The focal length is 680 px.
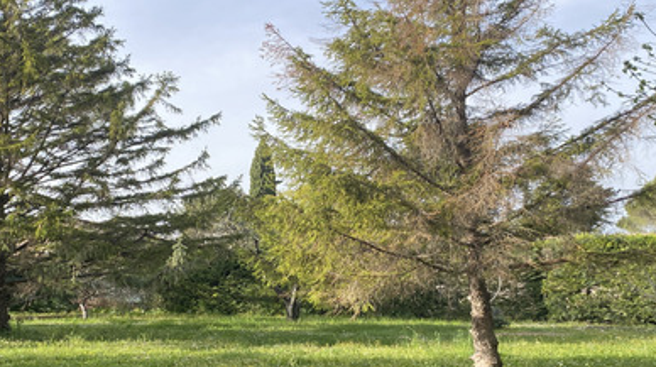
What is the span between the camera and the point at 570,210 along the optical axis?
28.9ft

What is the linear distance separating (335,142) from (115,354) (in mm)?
5648

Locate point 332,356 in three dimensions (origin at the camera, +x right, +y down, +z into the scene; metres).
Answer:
(0.05, 2.89, 11.34)

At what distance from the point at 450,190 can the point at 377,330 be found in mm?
9664

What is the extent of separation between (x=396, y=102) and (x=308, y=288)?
10.2 ft

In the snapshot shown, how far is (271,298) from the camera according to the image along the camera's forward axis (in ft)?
75.9

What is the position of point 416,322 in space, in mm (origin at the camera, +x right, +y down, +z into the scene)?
(2710, 4355, 21615)

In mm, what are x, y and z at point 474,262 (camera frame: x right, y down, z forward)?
(1847, 1040, 9069)

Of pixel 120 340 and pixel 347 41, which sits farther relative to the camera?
pixel 120 340

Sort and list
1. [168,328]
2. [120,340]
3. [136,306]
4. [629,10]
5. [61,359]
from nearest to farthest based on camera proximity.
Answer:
[629,10], [61,359], [120,340], [168,328], [136,306]

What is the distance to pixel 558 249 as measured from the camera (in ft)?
29.8

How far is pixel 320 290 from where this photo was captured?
9.73 metres

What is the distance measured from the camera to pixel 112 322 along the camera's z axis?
18634 mm

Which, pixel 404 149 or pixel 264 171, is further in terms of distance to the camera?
pixel 264 171

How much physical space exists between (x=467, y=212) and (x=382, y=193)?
3.38ft

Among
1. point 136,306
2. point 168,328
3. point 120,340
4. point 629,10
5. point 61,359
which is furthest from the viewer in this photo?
point 136,306

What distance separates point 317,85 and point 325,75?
0.62 feet

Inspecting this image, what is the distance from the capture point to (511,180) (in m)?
8.51

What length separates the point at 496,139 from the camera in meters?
8.94

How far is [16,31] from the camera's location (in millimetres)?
14502

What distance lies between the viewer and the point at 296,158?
874cm

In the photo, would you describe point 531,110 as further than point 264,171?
No

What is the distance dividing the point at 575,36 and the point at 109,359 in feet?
26.9
